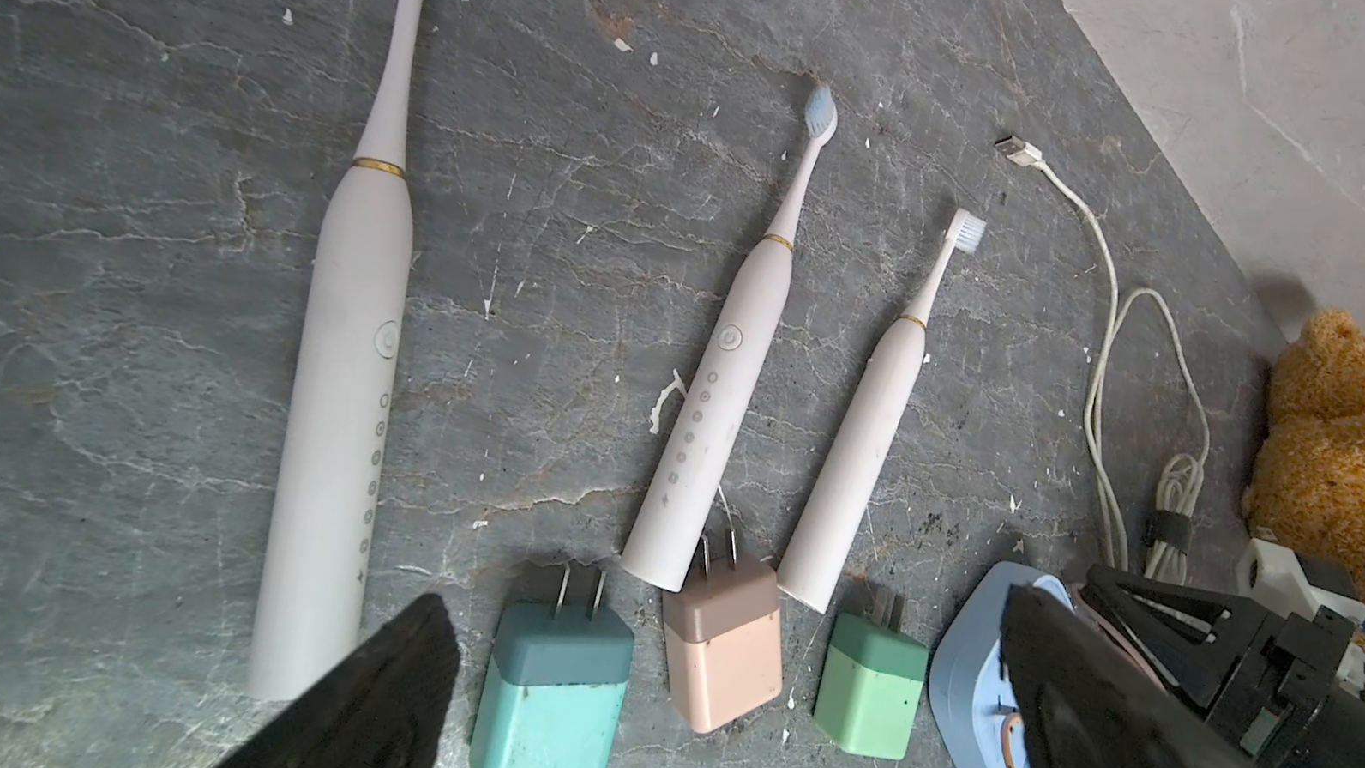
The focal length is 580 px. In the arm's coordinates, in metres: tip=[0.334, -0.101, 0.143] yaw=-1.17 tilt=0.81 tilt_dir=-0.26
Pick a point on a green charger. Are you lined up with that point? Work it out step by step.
Green charger: at (868, 692)
Spot straight below the gripper: (532, 507)
Error right in the picture ≈ 0.137 m
Error up in the picture ≈ -0.081 m
Picture right, in the arm's axes = (cos(yaw), sin(yaw)) = (cos(-1.17), sin(-1.17)) = (0.390, -0.921)
Picture up, in the arm's axes = (-sin(yaw), cos(yaw)) = (0.921, 0.390)
Move = error right × picture right + error up × picture up = 0.137 × (0.390, -0.921) + (-0.081) × (0.921, 0.390) = (-0.021, -0.158) m
Target = tip + move = (0.334, -0.101) + (-0.021, -0.158) = (0.313, -0.259) m
Length of the move = √((-0.021)² + (-0.158)²) = 0.159 m
Lined up (within 0.02 m)? 0.159 ≥ 0.02, so no
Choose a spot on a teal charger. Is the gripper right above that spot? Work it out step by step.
Teal charger: at (560, 664)
Spot straight below the gripper: (532, 507)
Error right in the picture ≈ 0.005 m
Error up in the picture ≈ -0.042 m
Picture right, in the arm's axes = (cos(yaw), sin(yaw)) = (cos(-1.17), sin(-1.17)) = (0.390, -0.921)
Picture up, in the arm's axes = (-sin(yaw), cos(yaw)) = (0.921, 0.390)
Move = error right × picture right + error up × picture up = 0.005 × (0.390, -0.921) + (-0.042) × (0.921, 0.390) = (-0.037, -0.021) m
Target = tip + move = (0.334, -0.101) + (-0.037, -0.021) = (0.297, -0.122) m
Length of the move = √((-0.037)² + (-0.021)²) = 0.043 m
Lined up (within 0.02 m)? 0.043 ≥ 0.02, so no
